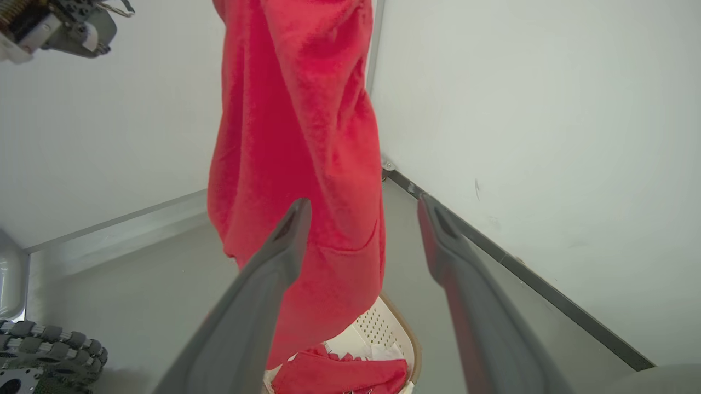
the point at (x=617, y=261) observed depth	21.5 inches
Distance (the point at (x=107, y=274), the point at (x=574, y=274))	44.3 inches
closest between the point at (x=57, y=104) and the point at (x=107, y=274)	The point at (x=57, y=104)
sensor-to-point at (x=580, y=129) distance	20.9 inches
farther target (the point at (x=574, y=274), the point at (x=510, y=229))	The point at (x=510, y=229)
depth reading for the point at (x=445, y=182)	33.3 inches
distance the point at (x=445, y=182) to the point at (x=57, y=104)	37.4 inches
